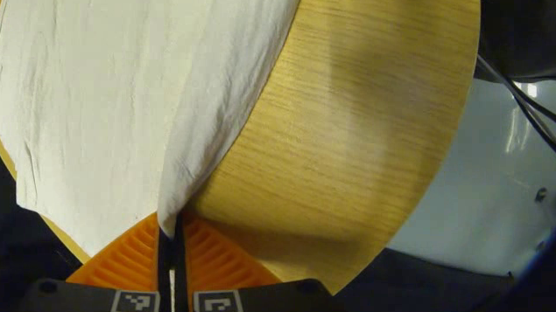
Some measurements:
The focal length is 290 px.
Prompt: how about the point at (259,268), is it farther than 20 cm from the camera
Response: No

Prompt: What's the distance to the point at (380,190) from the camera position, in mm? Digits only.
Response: 103

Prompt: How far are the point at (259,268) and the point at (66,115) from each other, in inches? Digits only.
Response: 6.8

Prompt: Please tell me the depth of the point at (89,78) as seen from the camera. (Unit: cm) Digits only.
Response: 13.9

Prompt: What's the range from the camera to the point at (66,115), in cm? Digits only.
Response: 15.6

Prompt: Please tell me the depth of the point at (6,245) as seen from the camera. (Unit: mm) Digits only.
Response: 386

